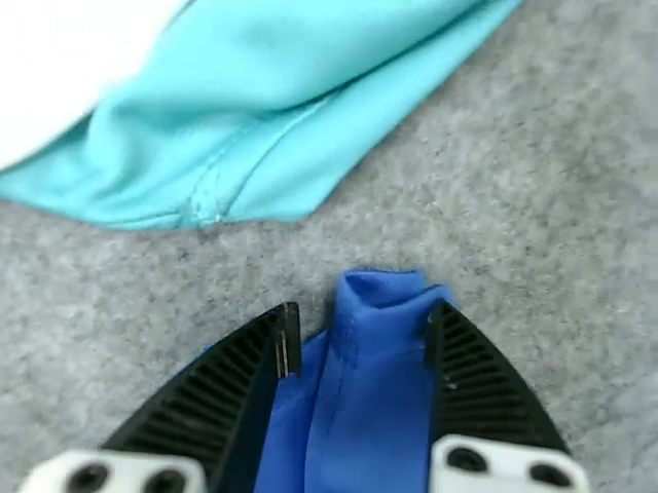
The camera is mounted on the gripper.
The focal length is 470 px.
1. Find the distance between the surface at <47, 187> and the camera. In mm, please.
102 mm
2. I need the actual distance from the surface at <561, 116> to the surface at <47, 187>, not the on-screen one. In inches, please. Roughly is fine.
5 in
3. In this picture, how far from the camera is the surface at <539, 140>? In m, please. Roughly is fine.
0.12 m
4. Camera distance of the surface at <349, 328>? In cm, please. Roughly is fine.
12 cm
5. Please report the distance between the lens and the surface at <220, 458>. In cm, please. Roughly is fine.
8 cm
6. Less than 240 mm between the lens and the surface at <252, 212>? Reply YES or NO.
YES
